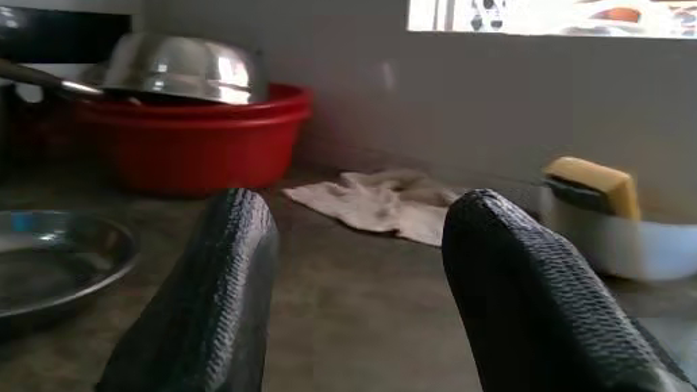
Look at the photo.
length estimate for the small steel bowl at <192, 68> - 0.186 meters.
depth to the small steel bowl at <192, 68> - 0.616 meters.
